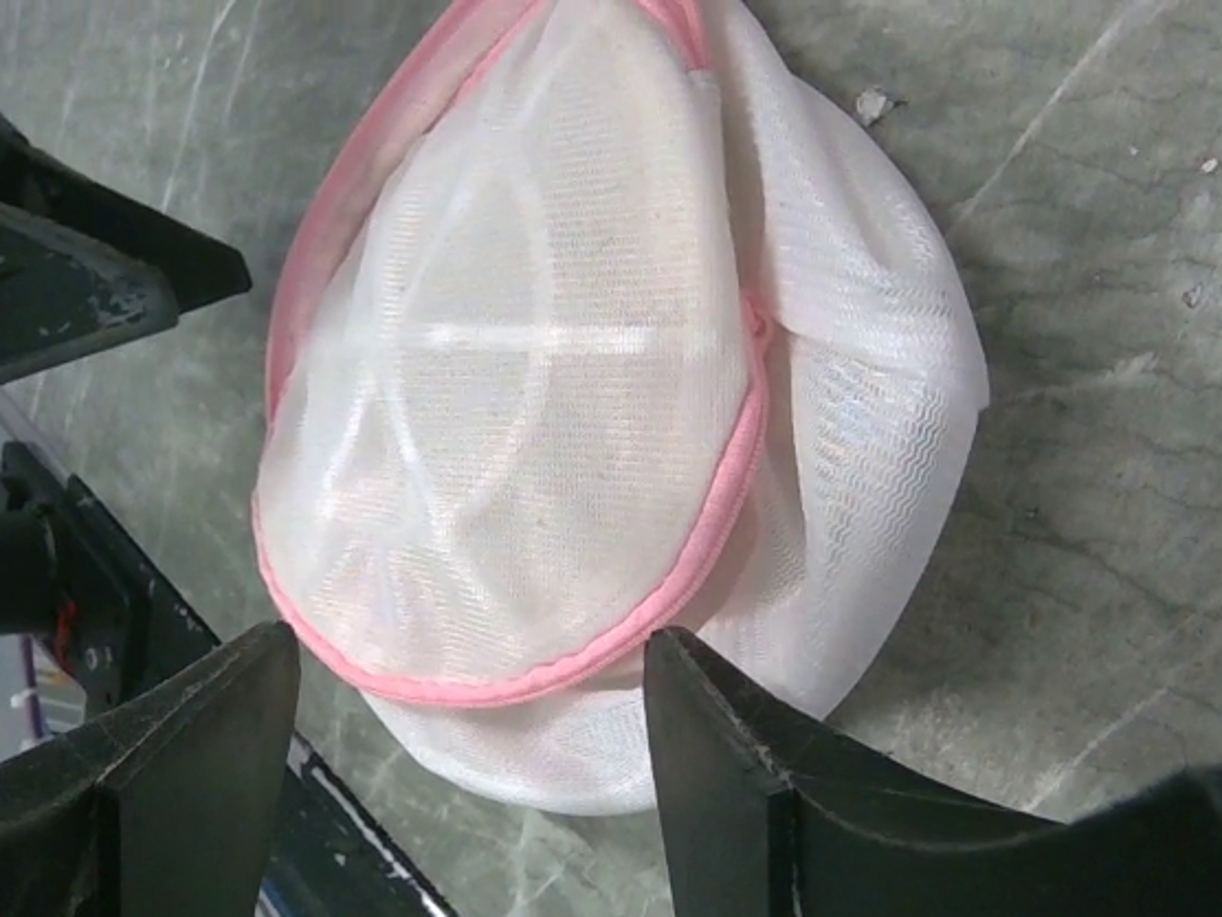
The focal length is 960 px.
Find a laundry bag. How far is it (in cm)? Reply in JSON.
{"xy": [629, 385], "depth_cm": 16.1}
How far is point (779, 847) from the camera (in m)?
0.076
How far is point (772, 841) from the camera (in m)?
0.078
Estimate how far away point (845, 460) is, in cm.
14.5
